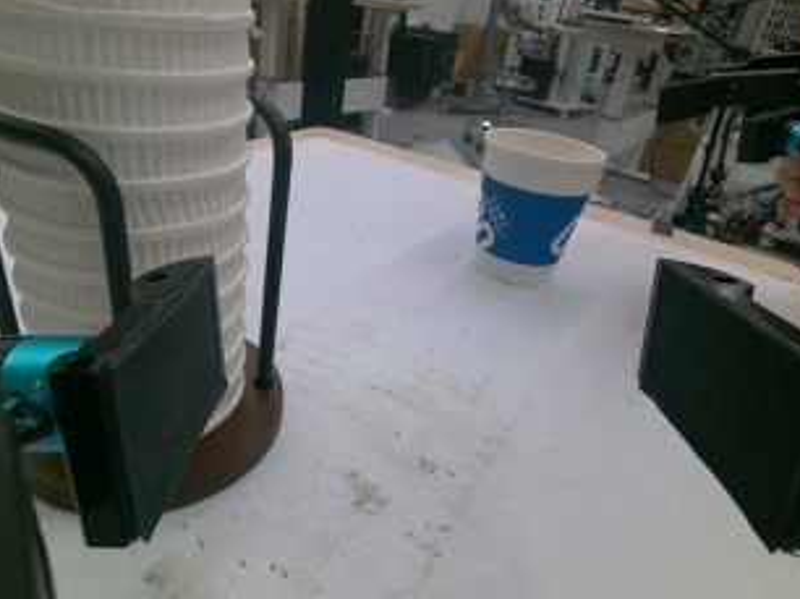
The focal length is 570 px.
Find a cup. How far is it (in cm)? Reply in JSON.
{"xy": [542, 168], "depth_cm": 34.4}
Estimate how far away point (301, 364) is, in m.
0.282
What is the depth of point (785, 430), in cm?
6.9
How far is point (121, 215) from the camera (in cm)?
14.8
